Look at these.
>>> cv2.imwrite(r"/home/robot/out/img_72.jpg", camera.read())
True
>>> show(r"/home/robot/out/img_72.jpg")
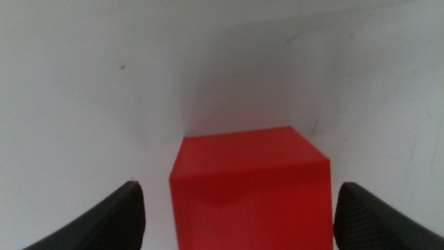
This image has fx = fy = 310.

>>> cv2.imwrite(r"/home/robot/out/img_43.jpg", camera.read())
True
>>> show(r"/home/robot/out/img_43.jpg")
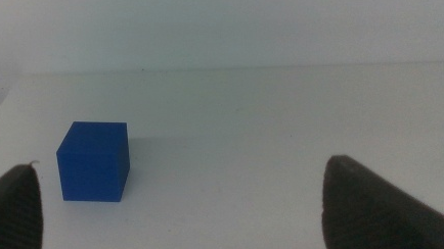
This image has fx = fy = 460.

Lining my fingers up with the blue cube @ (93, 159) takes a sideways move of 65 millimeters left.
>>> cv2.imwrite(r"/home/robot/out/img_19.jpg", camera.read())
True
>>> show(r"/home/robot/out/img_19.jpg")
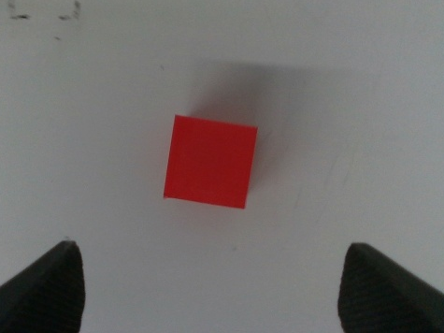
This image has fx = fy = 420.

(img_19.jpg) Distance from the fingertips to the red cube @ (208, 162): 138 millimeters.
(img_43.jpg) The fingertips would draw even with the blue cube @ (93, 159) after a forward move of 232 millimeters.
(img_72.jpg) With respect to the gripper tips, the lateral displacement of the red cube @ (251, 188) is 4 millimeters right.
